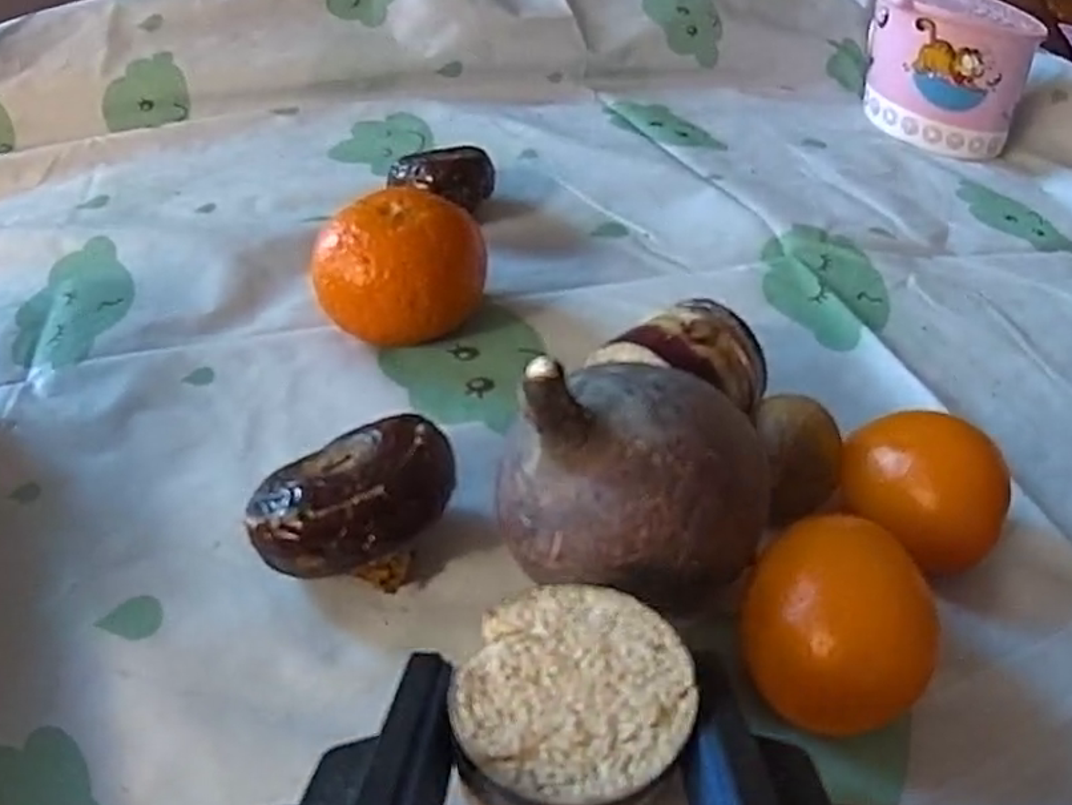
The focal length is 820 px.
Input: Scanning the photo from top to bottom, do you reach the dark wrinkled fruit at (x=351, y=496) before the mandarin at (x=398, y=264)? Format: JSON
Output: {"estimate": "no"}
Input: If a grasp were aimed at the exact centre of this view, on which side of the gripper would the dark wrinkled fruit at (x=351, y=496) be, right or left? Format: JSON
Output: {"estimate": "left"}
Input: Sorting by position in the frame with the highest in the image listed first, which of the mandarin at (x=398, y=264) or the dark wrinkled fruit at (x=351, y=496) comes first? Format: JSON
Output: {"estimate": "the mandarin"}
